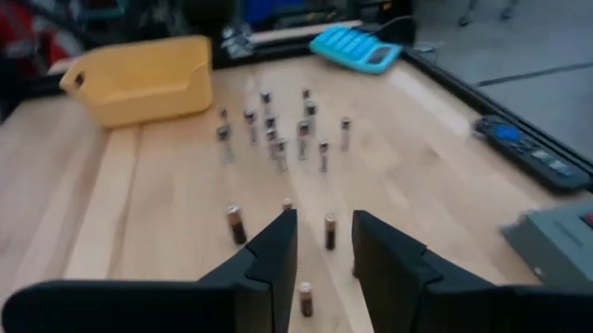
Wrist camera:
Depth comparison of the copper-topped battery @ <233, 211> and the yellow tray: the farther is the yellow tray.
The segment joining the black remote @ <561, 176> and the copper-topped battery @ <233, 211> has a length of 13 in.
The camera is separated from the black remote by 12 in.
